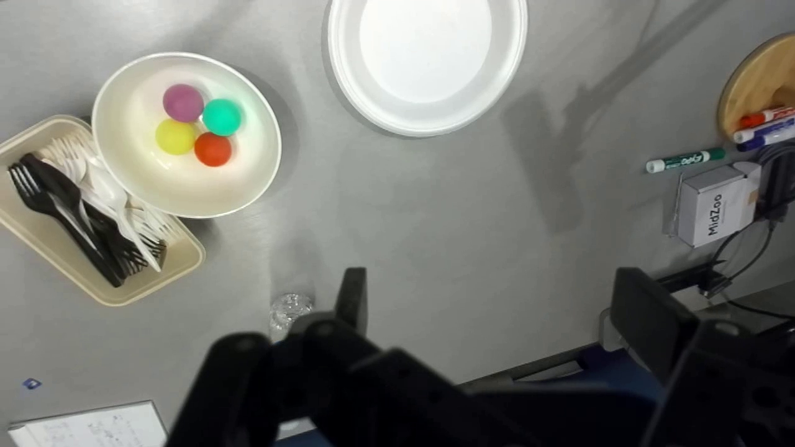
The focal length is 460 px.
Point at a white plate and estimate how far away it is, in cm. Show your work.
Position in the image: (429, 49)
Edges: (331, 68), (517, 68)
Size in pixels = 517 − 331 = 186 px
Real size ≈ 21.7 cm
Distance from the camera = focal length × real size ÷ size in pixels = 460 × 21.7 ÷ 186 = 53.7 cm
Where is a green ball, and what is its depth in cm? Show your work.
Position in the image: (222, 117)
Edges: (216, 134), (229, 99)
Size in pixels = √((229 − 216)² + (134 − 99)²) = 37 px
Real size ≈ 3.9 cm
Distance from the camera = focal length × real size ÷ size in pixels = 460 × 3.9 ÷ 37 = 48.5 cm
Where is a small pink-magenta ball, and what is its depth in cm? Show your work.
Position in the image: (183, 102)
Edges: (177, 120), (189, 85)
Size in pixels = √((189 − 177)² + (120 − 85)²) = 37 px
Real size ≈ 3.8 cm
Distance from the camera = focal length × real size ÷ size in pixels = 460 × 3.8 ÷ 37 = 47.2 cm
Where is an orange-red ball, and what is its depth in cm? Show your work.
Position in the image: (212, 149)
Edges: (194, 145), (231, 155)
Size in pixels = √((231 − 194)² + (155 − 145)²) = 38 px
Real size ≈ 4.0 cm
Distance from the camera = focal length × real size ÷ size in pixels = 460 × 4.0 ÷ 38 = 48.4 cm
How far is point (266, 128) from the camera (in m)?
0.504
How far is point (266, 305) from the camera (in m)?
0.665
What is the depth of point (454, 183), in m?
0.624
